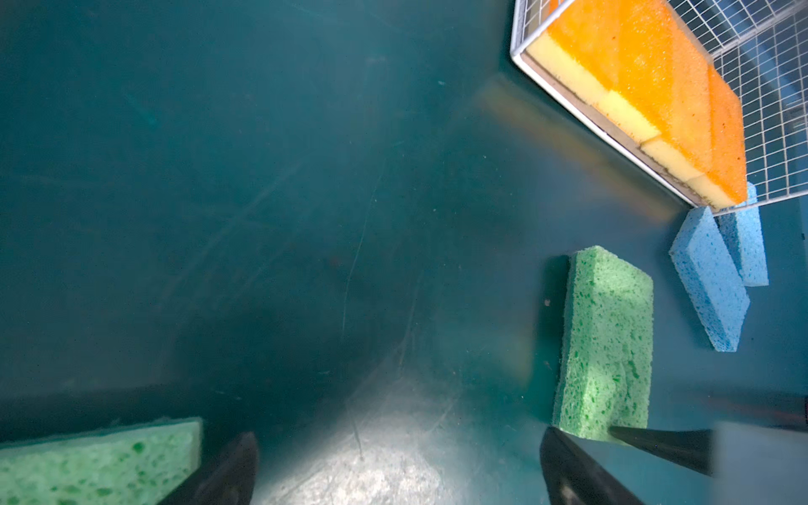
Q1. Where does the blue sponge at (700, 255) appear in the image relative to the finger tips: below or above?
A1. above

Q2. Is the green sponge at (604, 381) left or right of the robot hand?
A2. right

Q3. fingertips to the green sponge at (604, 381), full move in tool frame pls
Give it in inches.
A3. right 5.2 inches, down 1.8 inches, forward 2.7 inches

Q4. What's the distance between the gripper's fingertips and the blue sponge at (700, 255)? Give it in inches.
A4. ~13.3 inches

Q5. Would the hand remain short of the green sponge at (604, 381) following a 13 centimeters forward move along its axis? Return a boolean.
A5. false

